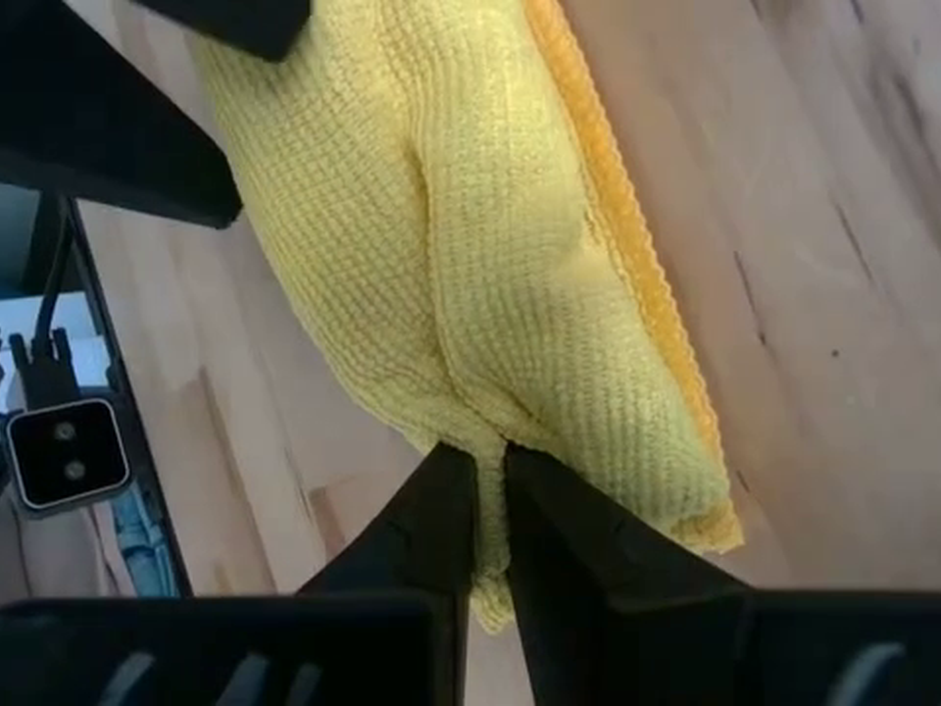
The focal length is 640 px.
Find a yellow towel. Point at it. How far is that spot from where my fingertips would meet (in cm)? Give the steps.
Where the fingertips would meet: pixel (483, 464), depth ≈ 10.9 cm
Yellow towel: pixel (434, 185), depth ≈ 9.8 cm
Ahead = object depth - fingertip depth = 9.8 - 10.9 = -1.1 cm
Right of the fingertips ≈ -0.9 cm
Down from the fingertips ≈ -4.5 cm
Total distance = √(ahead² + right² + down²) = √((-1.1)² + (-0.9)² + (-4.5)²) = 4.7 cm
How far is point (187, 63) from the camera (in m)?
0.195
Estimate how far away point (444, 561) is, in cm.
6.4
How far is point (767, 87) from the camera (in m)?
0.080
